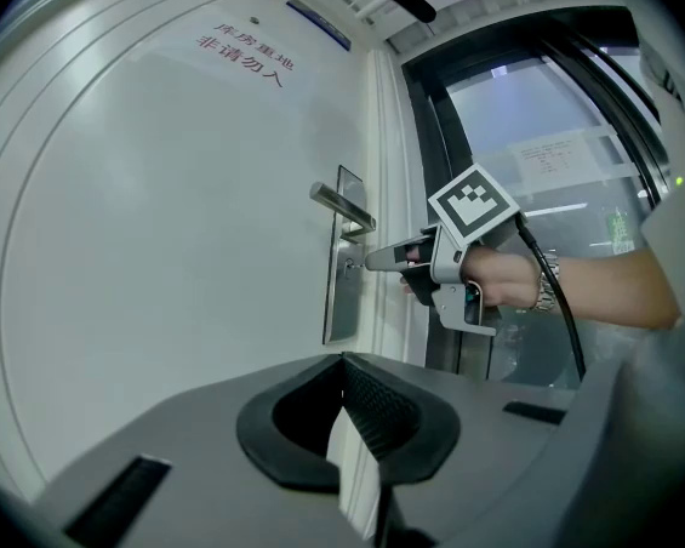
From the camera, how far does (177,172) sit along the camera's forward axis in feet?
0.48

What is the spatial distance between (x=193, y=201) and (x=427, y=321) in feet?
1.98

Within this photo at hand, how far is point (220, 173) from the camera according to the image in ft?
0.59

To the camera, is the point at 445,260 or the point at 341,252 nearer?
the point at 445,260

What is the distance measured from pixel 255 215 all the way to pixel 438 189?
0.64 meters

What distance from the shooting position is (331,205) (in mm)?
229

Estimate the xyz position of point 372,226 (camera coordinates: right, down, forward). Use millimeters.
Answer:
(49, -77, 287)

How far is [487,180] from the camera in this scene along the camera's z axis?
131 millimetres

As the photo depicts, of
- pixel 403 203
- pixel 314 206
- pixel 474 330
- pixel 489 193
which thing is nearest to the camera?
pixel 489 193

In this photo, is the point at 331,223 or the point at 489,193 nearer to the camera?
the point at 489,193

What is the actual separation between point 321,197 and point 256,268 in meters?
0.12

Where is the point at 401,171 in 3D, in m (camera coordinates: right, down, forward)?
(0.153, -0.261, 0.417)

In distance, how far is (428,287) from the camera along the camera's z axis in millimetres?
224

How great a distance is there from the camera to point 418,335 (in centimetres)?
47.2

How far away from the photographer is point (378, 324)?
336mm

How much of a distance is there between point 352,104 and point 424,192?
1.235 ft

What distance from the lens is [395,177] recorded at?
40.3 cm
